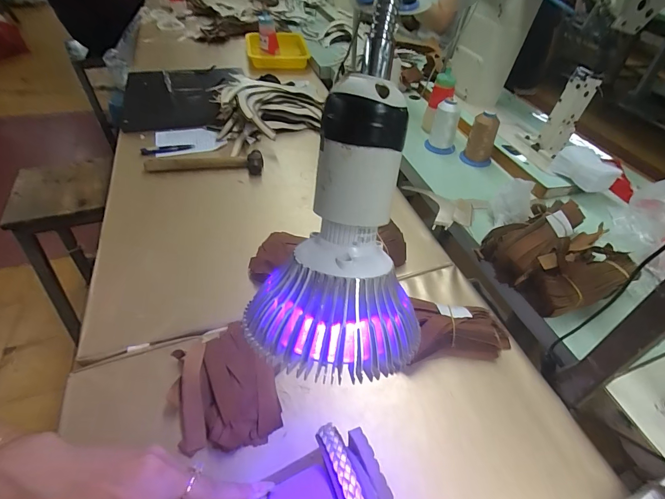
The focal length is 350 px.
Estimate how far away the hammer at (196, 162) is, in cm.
70.8
